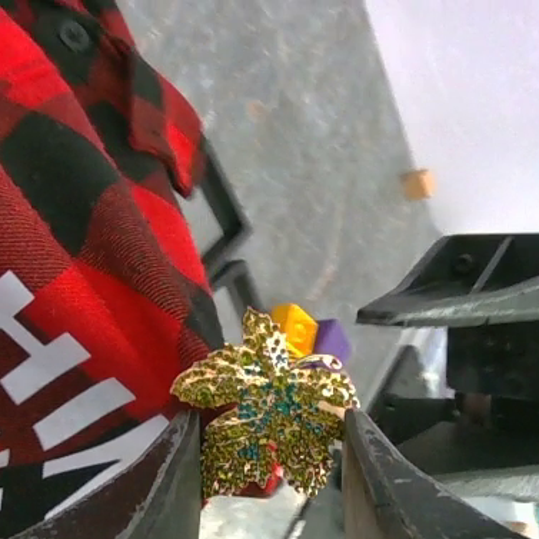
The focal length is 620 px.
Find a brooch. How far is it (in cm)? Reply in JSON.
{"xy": [290, 396], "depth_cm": 13.8}
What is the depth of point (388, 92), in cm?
66.1
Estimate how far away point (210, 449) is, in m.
0.136
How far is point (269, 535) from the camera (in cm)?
44.7
